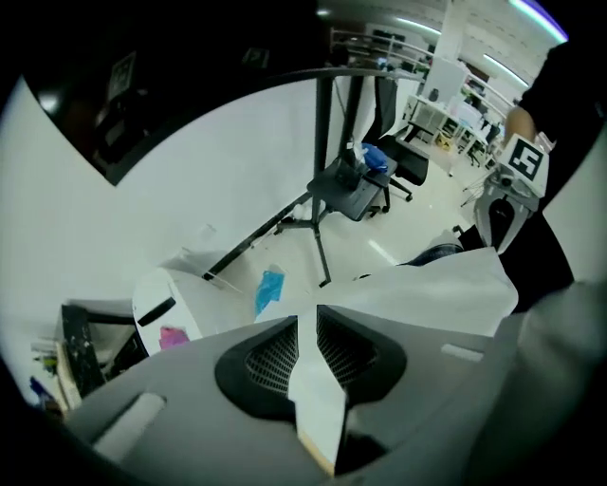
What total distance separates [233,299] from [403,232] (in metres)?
1.476

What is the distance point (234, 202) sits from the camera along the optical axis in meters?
0.709

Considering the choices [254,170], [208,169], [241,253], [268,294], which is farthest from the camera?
[241,253]

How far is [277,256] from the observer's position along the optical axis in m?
1.041

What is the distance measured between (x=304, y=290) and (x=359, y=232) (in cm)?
63.1

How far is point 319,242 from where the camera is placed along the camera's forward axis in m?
0.985

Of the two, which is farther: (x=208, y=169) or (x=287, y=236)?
(x=287, y=236)

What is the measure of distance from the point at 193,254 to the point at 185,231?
186mm

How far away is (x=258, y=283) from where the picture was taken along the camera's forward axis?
3.162 feet

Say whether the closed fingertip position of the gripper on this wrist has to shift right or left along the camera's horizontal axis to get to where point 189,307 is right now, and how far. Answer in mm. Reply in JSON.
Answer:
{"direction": "left", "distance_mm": 487}

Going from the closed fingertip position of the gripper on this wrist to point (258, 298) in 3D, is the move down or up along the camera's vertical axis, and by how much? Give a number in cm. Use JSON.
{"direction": "down", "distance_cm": 33.5}

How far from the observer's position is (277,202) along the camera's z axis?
97.4 cm

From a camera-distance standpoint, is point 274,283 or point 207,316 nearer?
point 207,316

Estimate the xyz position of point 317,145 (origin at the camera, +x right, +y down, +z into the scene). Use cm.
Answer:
(4.2, -34.9, 47.9)

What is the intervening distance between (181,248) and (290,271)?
0.690m

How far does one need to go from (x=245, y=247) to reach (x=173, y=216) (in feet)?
1.927

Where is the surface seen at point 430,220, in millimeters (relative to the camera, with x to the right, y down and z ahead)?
(1254, -186, 1175)

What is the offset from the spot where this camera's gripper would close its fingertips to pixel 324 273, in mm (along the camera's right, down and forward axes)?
(126, 193, 881)

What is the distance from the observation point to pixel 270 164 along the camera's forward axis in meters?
0.715

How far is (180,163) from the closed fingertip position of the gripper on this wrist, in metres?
0.623

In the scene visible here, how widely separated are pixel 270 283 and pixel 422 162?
1.502 metres

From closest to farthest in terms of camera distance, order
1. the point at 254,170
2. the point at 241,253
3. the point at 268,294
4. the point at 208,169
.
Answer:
the point at 208,169 → the point at 254,170 → the point at 268,294 → the point at 241,253

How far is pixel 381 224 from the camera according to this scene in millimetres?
1150

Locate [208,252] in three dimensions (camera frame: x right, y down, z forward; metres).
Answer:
(-0.600, 0.086, 0.778)

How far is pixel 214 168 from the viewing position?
0.502 metres

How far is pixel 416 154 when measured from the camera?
0.657m

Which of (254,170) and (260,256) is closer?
(254,170)
